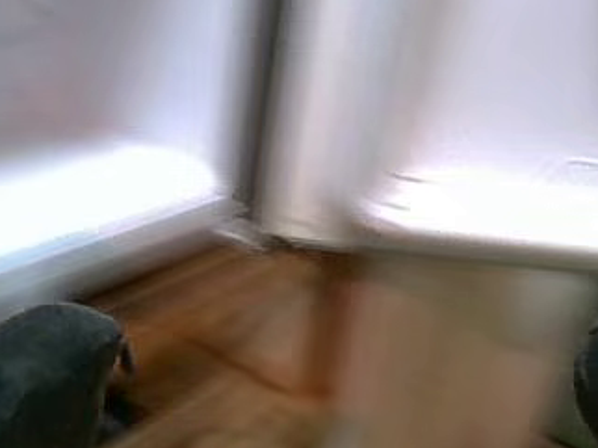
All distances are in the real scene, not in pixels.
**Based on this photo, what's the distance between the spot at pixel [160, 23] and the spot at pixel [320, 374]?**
Somewhere around 0.344 m.

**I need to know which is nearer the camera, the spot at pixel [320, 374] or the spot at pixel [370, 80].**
The nearer one is the spot at pixel [370, 80].

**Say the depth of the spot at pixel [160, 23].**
Roughly 0.541 m.

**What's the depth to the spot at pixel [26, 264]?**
The camera is 0.444 m from the spot at pixel [26, 264].

